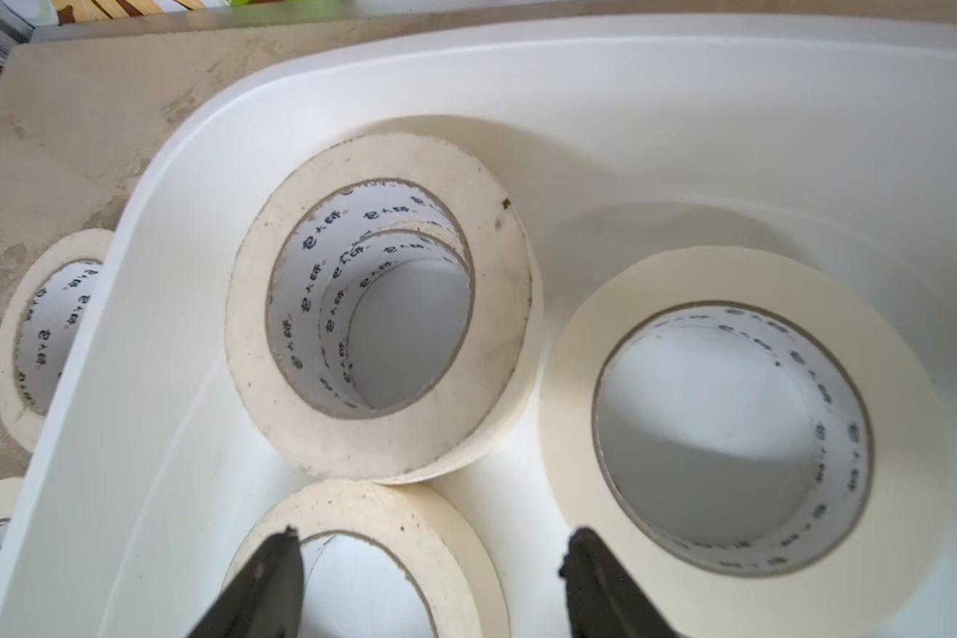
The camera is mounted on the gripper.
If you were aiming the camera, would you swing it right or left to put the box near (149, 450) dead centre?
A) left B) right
A
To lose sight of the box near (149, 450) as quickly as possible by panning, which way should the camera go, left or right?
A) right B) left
A
